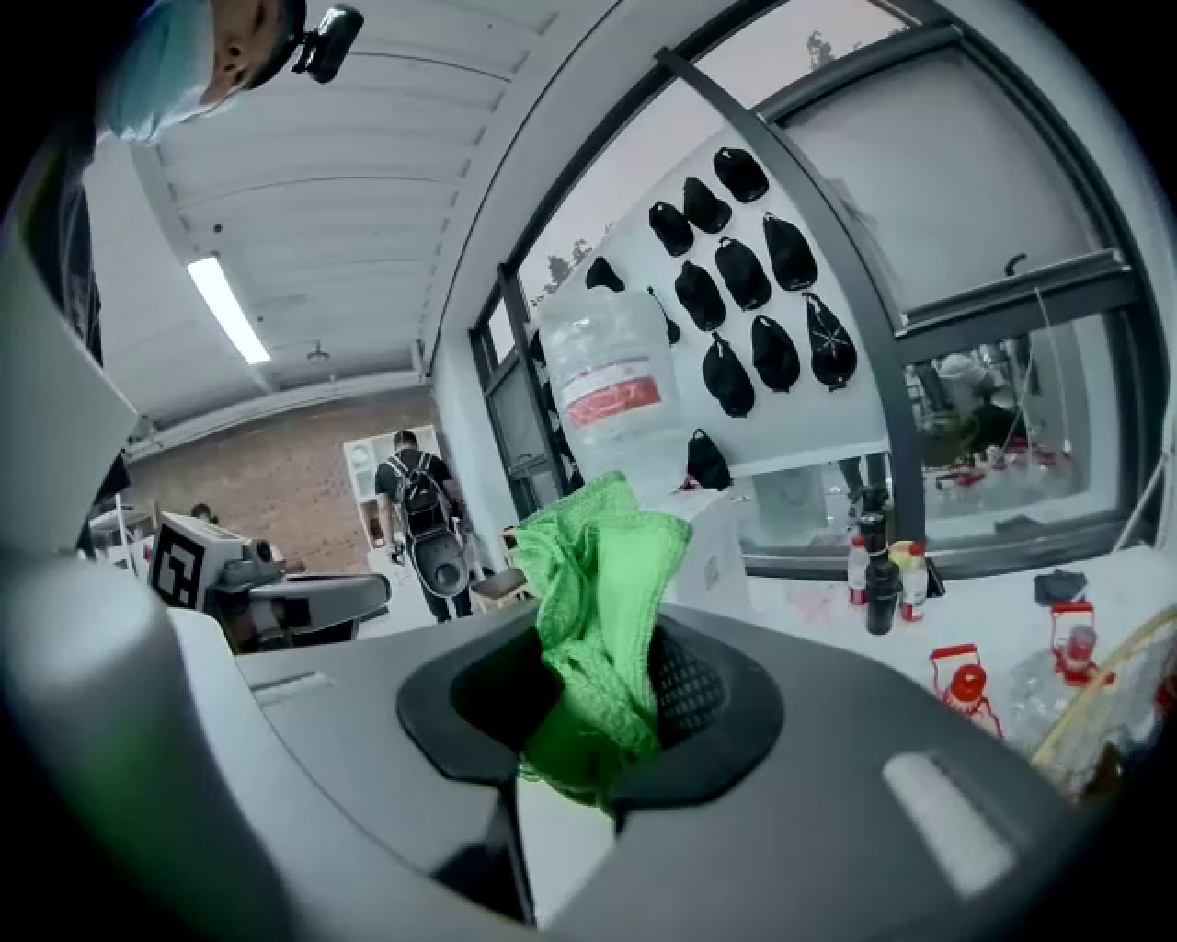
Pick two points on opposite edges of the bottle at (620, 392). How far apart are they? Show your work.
True span: about 24.4 cm
Endpoints: (559, 405), (674, 382)
Span in pixels = sqrt((674 - 559)^2 + (405 - 382)^2) = 117 px
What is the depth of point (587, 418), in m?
0.539
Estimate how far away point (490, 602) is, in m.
1.457
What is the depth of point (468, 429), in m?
2.384
